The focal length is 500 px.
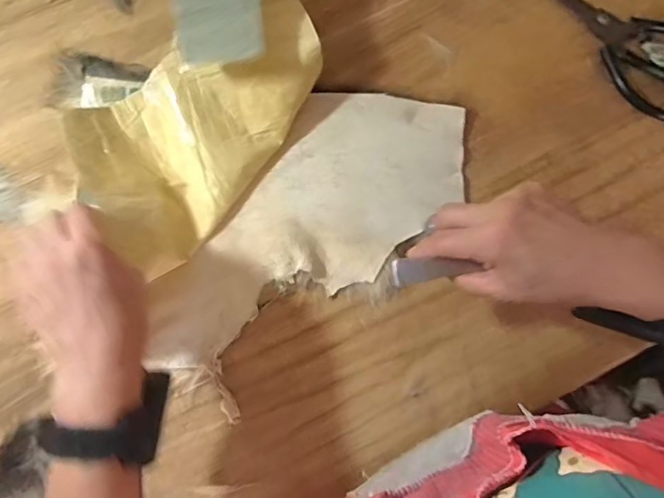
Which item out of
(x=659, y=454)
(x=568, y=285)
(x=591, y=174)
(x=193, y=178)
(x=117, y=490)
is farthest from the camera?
(x=591, y=174)

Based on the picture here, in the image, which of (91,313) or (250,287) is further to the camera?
(250,287)

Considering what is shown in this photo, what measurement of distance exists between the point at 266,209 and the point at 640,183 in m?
0.378

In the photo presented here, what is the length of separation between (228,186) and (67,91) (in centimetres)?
20.0

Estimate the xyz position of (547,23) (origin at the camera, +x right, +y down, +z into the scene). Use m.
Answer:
(0.229, -0.241, 0.550)

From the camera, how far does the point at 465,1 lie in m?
0.553

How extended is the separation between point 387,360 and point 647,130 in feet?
1.175

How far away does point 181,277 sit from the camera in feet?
1.527

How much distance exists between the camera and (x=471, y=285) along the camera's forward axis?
397 mm

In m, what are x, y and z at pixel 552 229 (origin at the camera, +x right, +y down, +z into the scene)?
(0.151, -0.014, 0.355)

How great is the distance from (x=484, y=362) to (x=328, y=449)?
168 millimetres

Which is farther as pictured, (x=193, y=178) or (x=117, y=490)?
(x=193, y=178)

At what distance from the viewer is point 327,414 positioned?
0.456 metres

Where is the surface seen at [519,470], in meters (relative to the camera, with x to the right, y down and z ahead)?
(0.101, 0.121, 0.278)

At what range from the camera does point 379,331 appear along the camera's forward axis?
1.573 ft

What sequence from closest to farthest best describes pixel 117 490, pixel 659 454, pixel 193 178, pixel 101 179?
pixel 659 454 < pixel 117 490 < pixel 101 179 < pixel 193 178

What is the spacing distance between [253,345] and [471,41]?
0.392 metres

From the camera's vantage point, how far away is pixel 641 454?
0.272 metres

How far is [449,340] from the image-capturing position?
0.483 metres

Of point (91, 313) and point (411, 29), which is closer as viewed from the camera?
point (91, 313)

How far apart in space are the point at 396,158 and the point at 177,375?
0.984ft

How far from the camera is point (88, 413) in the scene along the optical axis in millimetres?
303

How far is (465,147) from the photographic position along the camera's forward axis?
51.8 cm
